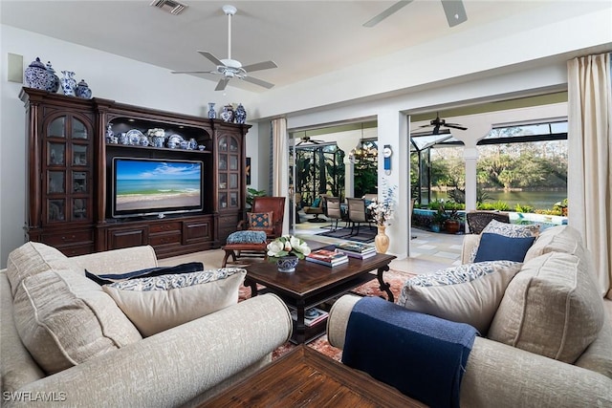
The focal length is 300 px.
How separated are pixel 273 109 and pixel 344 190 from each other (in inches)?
202

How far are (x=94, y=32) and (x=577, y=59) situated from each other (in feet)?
19.0

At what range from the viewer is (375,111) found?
5121 millimetres

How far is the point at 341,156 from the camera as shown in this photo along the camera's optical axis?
10.8 meters

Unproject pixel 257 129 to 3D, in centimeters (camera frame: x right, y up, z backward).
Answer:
(-112, 172, -698)

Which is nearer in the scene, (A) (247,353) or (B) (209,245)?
(A) (247,353)

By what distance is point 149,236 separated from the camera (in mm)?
4625

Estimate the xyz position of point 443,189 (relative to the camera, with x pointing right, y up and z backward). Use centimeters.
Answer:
(407, 43, -896)

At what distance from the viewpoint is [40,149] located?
12.0 feet

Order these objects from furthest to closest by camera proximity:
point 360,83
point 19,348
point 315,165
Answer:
point 315,165 > point 360,83 > point 19,348

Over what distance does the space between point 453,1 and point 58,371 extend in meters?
3.00

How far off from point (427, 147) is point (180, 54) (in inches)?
278

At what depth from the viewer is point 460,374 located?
3.03 feet

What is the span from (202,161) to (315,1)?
3.37 m

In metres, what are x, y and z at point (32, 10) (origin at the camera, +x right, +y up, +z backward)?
(-3.10, 2.19, -3.44)

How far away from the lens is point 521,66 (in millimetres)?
3549

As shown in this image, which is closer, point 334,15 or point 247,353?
point 247,353

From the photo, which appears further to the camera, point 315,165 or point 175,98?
point 315,165

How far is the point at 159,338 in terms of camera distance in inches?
35.4

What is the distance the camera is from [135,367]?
80 centimetres

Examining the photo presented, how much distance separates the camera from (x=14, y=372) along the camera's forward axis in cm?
74

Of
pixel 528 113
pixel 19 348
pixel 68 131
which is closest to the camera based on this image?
pixel 19 348

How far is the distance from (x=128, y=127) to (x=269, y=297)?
4825 mm
